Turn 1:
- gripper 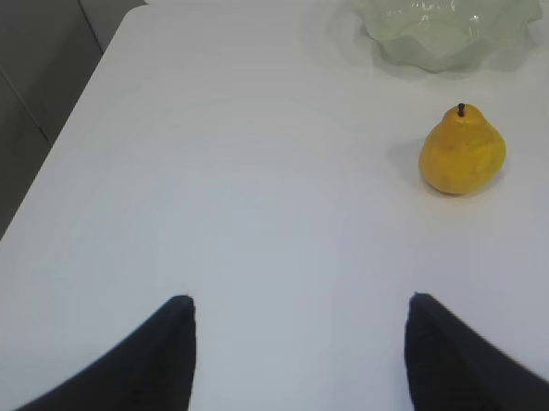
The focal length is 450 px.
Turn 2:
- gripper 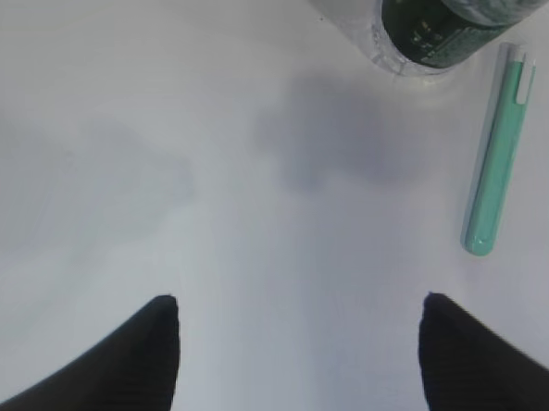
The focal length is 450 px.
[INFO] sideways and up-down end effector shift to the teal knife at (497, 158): 11.7 cm right, 0.6 cm up
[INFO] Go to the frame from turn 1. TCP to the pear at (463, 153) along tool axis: 27.6 cm
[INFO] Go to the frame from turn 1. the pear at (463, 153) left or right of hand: right
